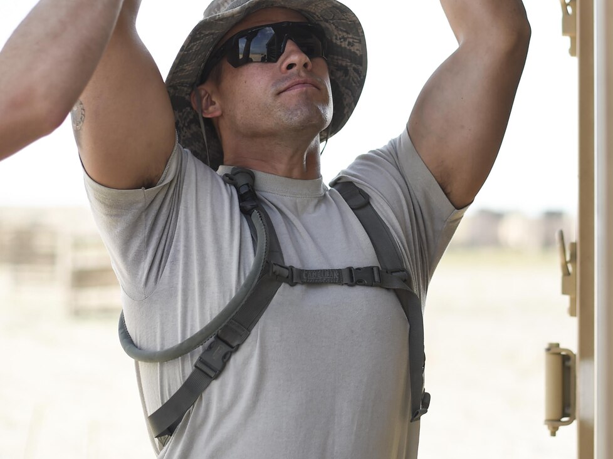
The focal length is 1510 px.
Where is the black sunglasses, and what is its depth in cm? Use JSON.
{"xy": [268, 44], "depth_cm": 213.2}
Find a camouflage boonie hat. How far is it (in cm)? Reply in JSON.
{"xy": [235, 12], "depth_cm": 210.6}
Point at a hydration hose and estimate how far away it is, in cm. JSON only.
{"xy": [217, 319], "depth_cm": 184.2}
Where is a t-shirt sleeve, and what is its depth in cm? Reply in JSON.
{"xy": [408, 203], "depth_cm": 205.5}
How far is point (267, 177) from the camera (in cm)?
206.4
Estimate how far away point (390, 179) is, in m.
2.069
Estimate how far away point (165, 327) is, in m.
1.881
